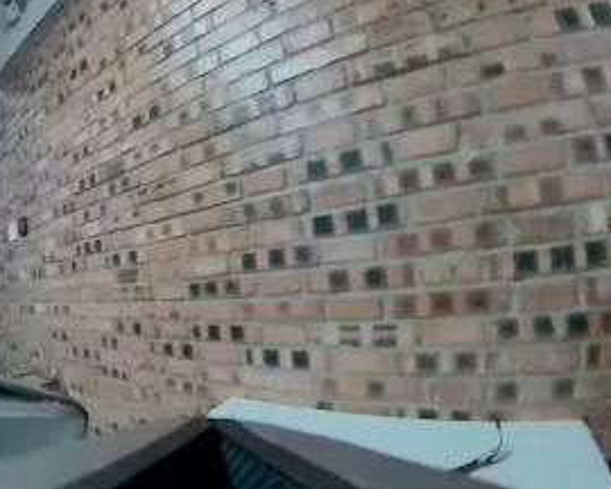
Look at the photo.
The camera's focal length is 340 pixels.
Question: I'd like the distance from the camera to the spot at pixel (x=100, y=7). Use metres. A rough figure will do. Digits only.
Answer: 1.00

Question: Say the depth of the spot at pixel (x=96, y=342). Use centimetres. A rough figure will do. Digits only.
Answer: 109

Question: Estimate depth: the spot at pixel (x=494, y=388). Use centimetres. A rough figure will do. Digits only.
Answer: 62

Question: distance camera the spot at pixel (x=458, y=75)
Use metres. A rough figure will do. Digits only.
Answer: 0.62

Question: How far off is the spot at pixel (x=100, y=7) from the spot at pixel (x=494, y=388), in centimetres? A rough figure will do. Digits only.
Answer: 166

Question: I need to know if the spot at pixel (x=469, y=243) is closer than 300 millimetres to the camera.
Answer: no

